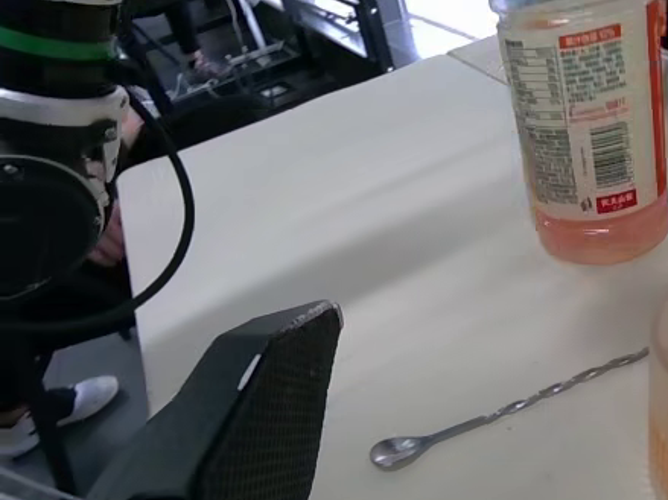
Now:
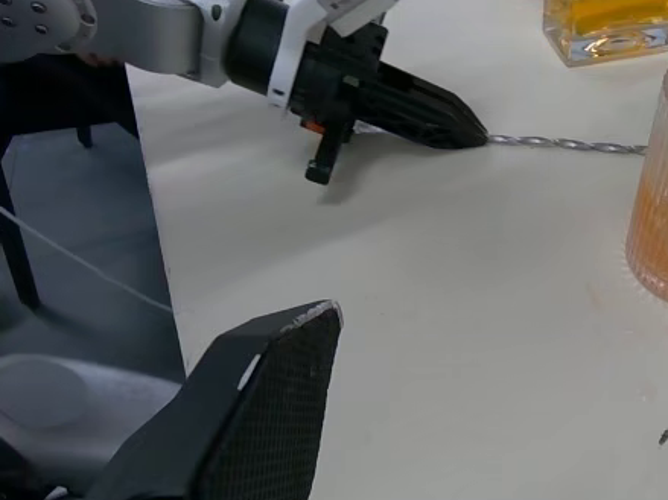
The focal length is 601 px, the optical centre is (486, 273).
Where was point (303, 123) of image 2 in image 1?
hidden
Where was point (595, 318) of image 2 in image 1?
out of view
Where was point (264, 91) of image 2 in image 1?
hidden
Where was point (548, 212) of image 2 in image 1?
[561, 439]
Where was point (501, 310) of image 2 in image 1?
out of view
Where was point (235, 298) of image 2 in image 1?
out of view
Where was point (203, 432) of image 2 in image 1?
on the gripper
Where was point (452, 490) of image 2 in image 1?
out of view
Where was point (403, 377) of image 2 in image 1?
out of view
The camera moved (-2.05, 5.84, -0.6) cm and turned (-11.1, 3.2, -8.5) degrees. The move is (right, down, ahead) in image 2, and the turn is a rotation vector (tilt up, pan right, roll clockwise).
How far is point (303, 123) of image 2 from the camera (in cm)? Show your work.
In image 1: hidden, so can't triangulate
Depth by eye ≈ 30.9 cm
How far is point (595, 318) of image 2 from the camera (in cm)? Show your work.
In image 1: out of view, so can't triangulate
Depth by eye ≈ 26.9 cm
